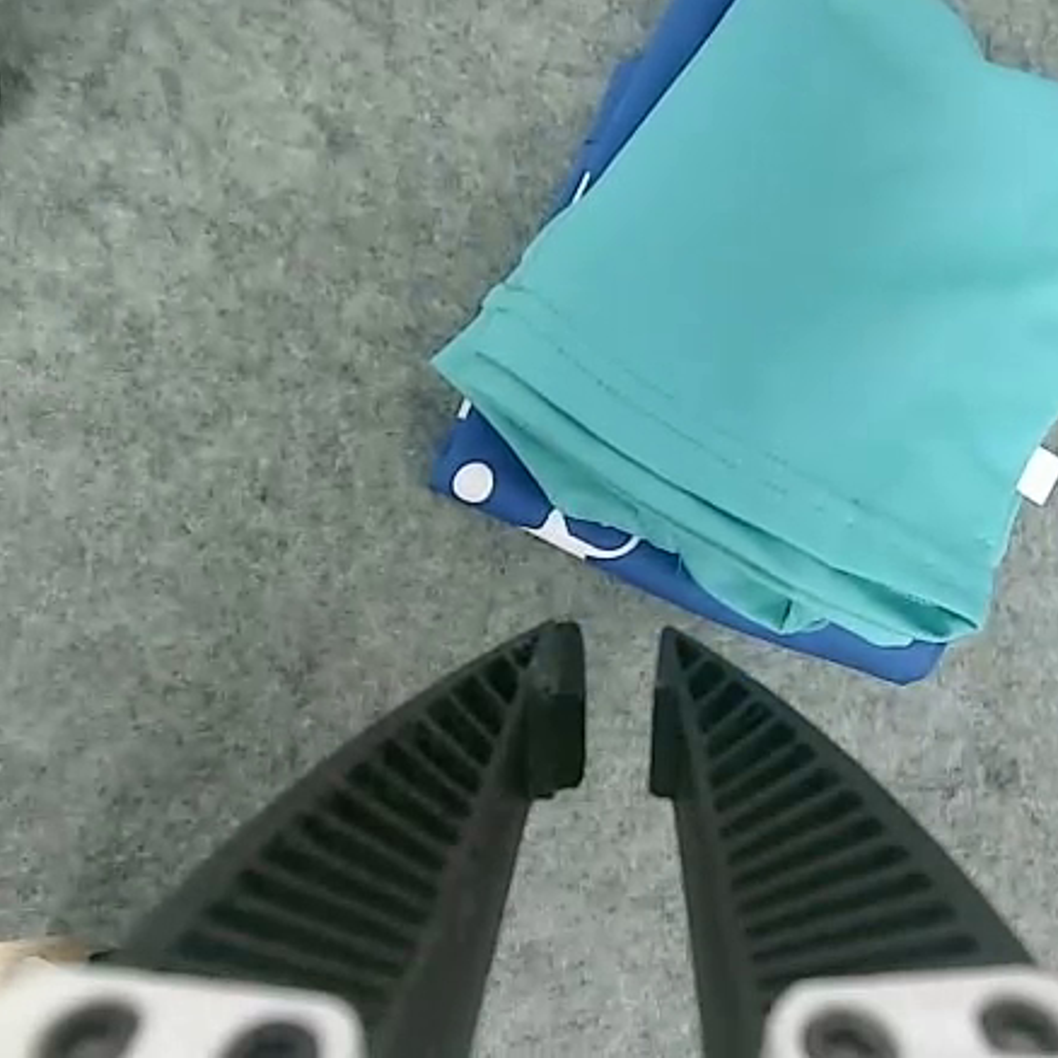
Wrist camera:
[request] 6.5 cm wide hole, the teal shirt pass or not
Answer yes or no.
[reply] No.
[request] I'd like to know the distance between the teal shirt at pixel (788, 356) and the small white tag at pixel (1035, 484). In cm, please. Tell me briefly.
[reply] About 8.3 cm, straight-line.
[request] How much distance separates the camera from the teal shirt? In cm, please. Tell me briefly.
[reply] Approximately 27.2 cm.
